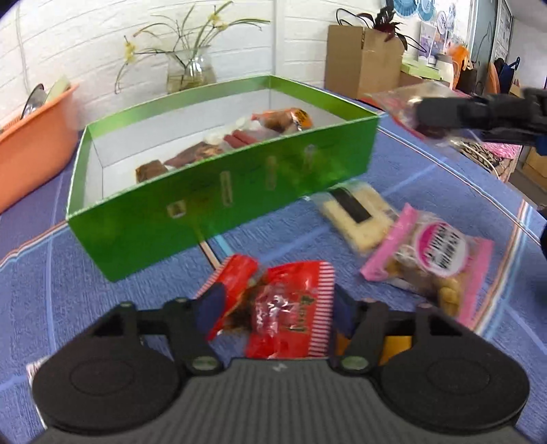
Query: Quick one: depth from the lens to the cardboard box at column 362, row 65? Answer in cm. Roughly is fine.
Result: 62
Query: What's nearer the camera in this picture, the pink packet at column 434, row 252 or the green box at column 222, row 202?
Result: pink packet
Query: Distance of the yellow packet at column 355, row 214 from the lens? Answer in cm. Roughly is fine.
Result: 20
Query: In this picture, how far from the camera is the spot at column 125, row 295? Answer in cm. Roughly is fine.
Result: 15
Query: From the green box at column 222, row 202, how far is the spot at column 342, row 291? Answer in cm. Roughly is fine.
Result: 10
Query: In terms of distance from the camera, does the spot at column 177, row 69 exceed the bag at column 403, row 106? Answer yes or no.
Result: Yes
